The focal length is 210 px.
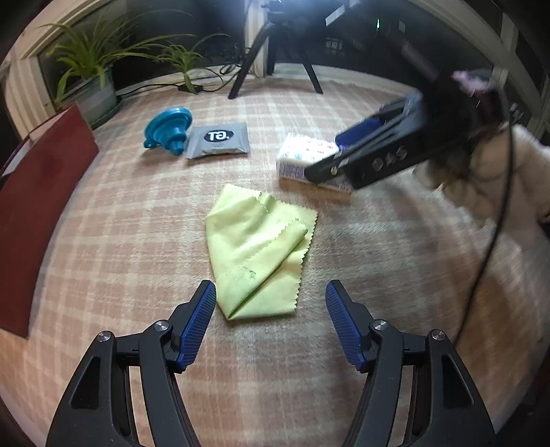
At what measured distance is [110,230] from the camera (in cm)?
16.7

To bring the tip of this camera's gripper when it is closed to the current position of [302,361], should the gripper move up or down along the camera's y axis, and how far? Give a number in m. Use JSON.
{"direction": "down", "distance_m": 0.053}

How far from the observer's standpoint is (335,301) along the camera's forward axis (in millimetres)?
98

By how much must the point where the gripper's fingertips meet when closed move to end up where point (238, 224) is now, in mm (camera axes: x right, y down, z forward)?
(-25, -38, 31)

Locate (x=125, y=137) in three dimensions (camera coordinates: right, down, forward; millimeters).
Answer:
(-232, -148, 258)

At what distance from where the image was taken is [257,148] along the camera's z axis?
0.230m

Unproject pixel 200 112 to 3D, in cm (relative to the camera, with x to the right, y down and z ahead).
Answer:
(-11.0, -18.1, 28.1)

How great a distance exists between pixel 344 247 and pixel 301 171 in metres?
0.080

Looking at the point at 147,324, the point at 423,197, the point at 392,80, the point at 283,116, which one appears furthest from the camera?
the point at 392,80

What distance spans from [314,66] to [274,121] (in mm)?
299

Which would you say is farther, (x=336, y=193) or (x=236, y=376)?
(x=336, y=193)

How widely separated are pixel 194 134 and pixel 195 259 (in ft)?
0.549

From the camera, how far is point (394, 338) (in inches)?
2.45

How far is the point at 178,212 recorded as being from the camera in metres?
0.179

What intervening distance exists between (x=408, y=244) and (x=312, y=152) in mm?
127

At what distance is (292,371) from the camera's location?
115 mm

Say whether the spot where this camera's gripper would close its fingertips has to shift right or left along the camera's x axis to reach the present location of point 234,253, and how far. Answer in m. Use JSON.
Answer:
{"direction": "left", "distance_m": 0.026}

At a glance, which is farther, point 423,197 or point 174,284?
point 423,197

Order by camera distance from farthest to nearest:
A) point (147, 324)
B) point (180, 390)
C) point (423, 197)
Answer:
point (423, 197), point (147, 324), point (180, 390)

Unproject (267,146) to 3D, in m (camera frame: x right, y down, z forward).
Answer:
(-0.004, -0.096, 0.233)

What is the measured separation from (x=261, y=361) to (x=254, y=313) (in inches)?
1.33

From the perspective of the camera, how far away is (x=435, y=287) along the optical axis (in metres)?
0.145

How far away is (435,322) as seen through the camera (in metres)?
0.128

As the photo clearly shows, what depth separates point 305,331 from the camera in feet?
0.427

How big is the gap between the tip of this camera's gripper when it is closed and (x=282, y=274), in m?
0.016

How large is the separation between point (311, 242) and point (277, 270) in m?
0.040

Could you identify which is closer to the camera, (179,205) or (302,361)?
(302,361)
